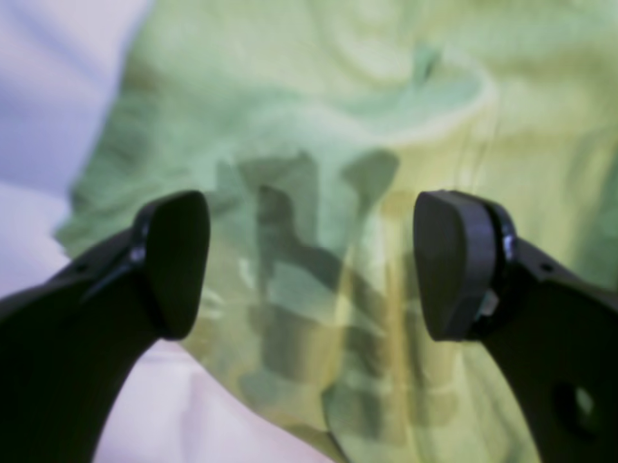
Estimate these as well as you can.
(1) Could you estimate how far the surface at column 358, row 422 is from the camera (millimeters)? Roughly is fine. Format: JSON
Solution: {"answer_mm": 171}
(2) From where the camera stands, is the surface at column 207, row 98 or the surface at column 288, row 431 closer? Format: JSON
Solution: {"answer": "surface at column 207, row 98"}
(3) How far away from the viewer does the surface at column 5, row 119 sit (millimeters)? Roughly is fine. Format: JSON
Solution: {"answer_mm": 169}
(4) What's the camera depth reading for the surface at column 265, row 231 (millimeters)? Roughly is fine. Format: JSON
Solution: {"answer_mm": 158}
(5) Taking depth into account, what's the distance between the surface at column 5, row 119 and the surface at column 207, row 98 (millimeters)? Roughly is fine. Format: JSON
Solution: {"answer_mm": 103}
(6) Estimate how far the surface at column 262, row 227 lies from the surface at column 265, row 231 in the physical scene. Give it in millimeters. Roughly is fine. Format: JSON
Solution: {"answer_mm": 2}
